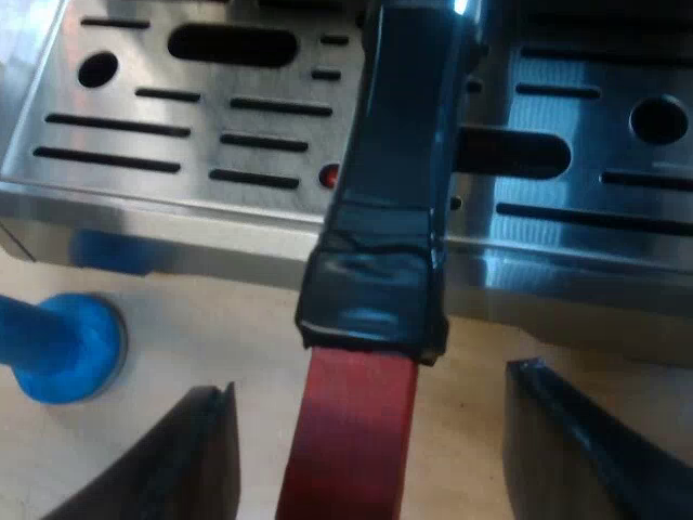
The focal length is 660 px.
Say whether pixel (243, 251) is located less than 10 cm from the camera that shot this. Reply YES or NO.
NO
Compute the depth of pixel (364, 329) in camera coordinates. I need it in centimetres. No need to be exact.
12 cm
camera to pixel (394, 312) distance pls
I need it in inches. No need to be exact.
5 in
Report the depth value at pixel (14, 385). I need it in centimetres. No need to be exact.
31 cm
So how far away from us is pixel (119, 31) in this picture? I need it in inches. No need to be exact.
11 in
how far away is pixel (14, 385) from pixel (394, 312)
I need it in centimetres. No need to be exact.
25 cm
